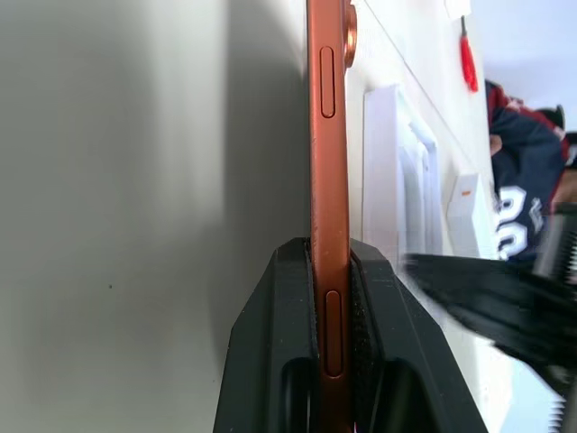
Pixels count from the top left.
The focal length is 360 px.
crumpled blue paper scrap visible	0
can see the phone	1
